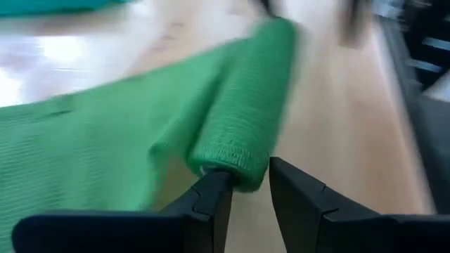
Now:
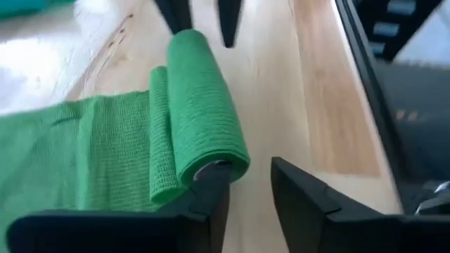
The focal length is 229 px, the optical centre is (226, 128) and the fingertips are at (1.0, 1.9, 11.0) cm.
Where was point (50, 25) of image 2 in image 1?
[99, 25]
